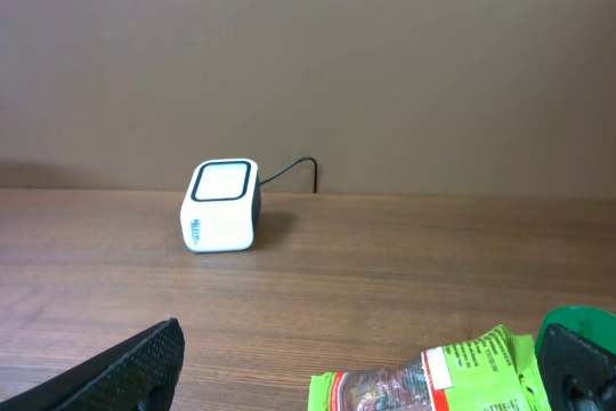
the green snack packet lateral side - Right.
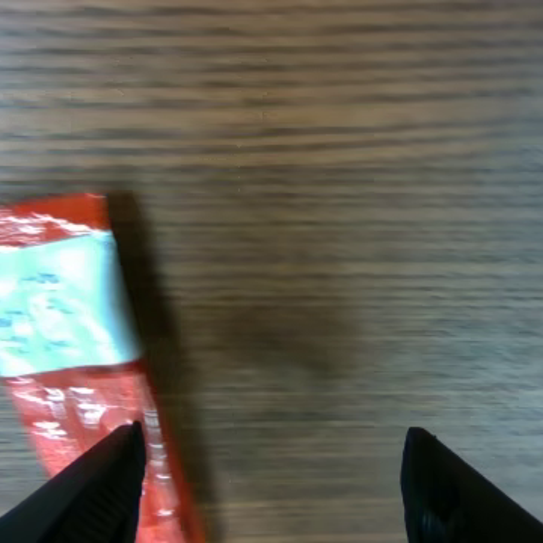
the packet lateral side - Left.
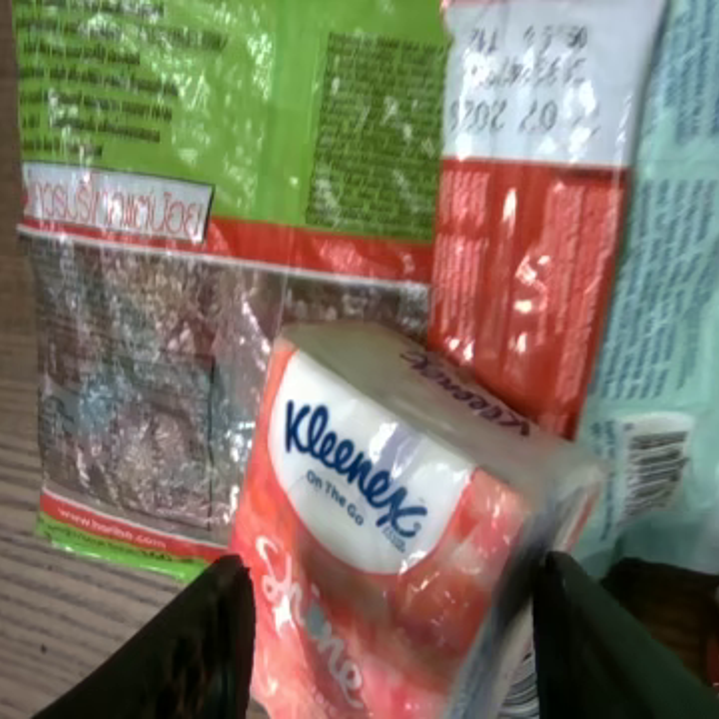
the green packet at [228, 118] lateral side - Left.
